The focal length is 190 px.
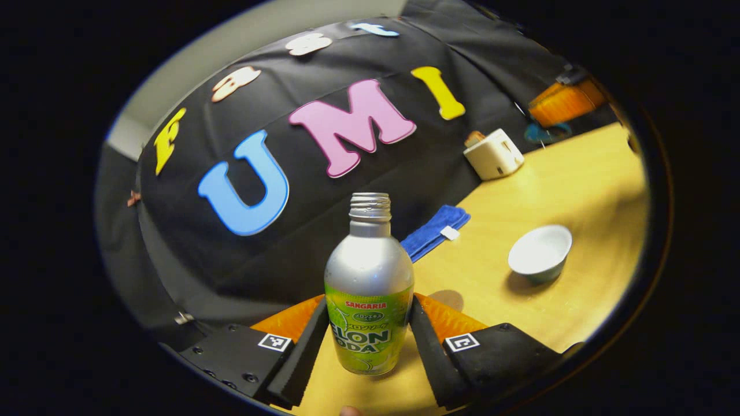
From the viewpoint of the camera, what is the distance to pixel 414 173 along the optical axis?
0.453 m

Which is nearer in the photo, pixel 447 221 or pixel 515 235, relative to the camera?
pixel 515 235

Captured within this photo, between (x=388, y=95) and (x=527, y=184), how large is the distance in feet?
1.484

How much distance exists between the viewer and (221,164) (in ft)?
1.167

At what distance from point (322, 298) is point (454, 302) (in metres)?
0.165

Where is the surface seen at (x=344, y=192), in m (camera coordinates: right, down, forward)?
(-0.067, -0.050, 0.413)

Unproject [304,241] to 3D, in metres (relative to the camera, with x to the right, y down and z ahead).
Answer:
(-0.163, 0.078, 0.411)

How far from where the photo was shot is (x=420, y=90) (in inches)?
17.20

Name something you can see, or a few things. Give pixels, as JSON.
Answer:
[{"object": "blue lid", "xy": [547, 132]}, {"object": "water bottle", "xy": [369, 289]}]

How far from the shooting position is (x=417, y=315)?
102mm

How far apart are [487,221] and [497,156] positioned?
235 millimetres

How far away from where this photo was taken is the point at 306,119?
376 mm

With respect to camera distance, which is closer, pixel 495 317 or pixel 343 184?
pixel 495 317

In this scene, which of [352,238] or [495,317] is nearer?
[352,238]

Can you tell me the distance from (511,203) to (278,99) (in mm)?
636

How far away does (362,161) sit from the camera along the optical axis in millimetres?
416

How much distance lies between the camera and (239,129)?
0.352 meters

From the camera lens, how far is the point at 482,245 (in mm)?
276
